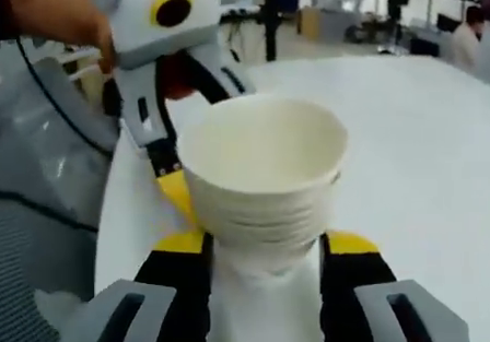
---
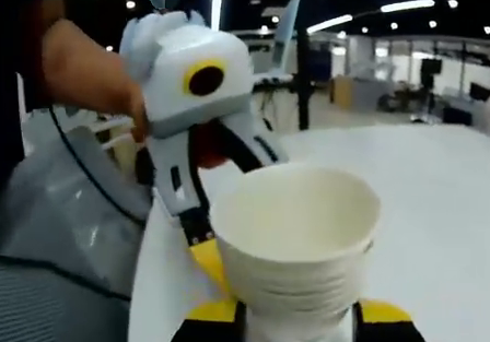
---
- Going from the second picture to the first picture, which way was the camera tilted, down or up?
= down
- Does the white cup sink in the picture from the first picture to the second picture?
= yes
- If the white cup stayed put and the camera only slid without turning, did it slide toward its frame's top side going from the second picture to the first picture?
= no
